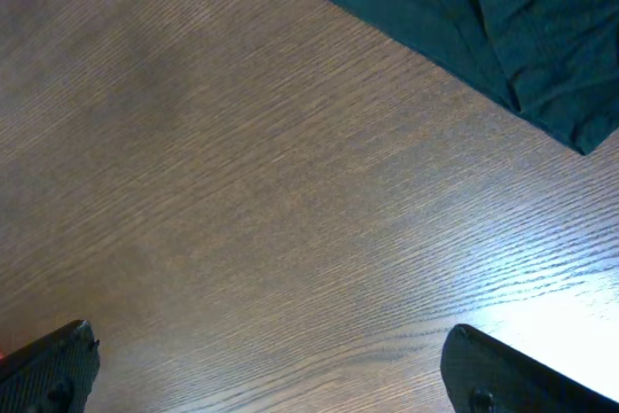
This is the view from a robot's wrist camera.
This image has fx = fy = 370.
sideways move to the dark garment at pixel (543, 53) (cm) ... right: 17
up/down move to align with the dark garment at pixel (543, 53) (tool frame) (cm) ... up: 6
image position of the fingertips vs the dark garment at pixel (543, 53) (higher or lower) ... lower
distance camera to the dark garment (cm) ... 22
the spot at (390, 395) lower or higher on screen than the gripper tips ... lower
